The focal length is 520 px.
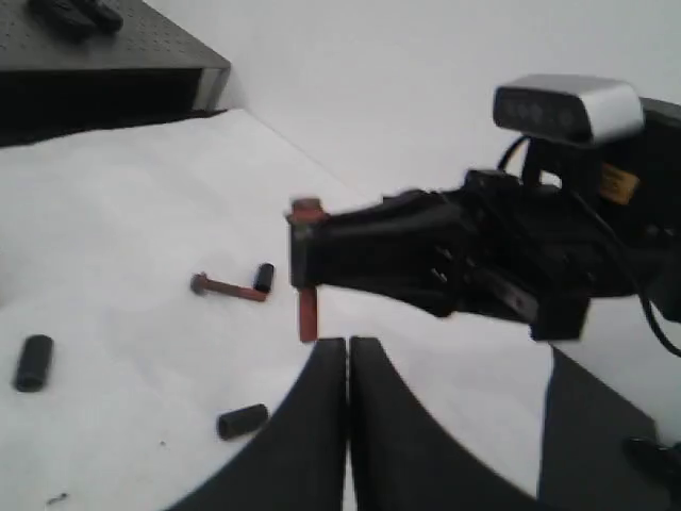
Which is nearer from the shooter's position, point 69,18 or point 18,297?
point 18,297

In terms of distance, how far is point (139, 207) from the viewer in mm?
539

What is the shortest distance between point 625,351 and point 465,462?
2.555 ft

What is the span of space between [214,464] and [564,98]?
30.8cm

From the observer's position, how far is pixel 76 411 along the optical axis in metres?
0.338

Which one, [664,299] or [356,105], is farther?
[356,105]

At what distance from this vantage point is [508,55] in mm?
679

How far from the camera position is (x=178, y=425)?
1.198ft

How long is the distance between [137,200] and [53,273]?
0.144 m

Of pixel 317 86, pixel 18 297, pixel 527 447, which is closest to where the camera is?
pixel 18 297

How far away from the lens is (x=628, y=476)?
593mm

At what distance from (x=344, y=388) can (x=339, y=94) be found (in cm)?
73.7

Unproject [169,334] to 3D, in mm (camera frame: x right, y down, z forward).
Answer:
(-138, 82, 425)

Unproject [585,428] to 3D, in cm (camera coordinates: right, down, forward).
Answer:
(29.0, 23.2, 62.9)

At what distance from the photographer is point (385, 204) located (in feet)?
0.906

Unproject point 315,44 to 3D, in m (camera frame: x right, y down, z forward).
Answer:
(-0.038, -0.281, 0.785)

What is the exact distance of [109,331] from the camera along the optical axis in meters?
0.399

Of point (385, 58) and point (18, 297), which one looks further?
point (385, 58)

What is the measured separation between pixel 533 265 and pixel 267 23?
0.685m

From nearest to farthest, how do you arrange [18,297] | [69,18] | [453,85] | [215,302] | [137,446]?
[137,446] < [18,297] < [215,302] < [69,18] < [453,85]

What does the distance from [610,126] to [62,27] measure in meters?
0.642

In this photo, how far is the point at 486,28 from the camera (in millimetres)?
680

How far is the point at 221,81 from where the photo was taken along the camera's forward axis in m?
0.863
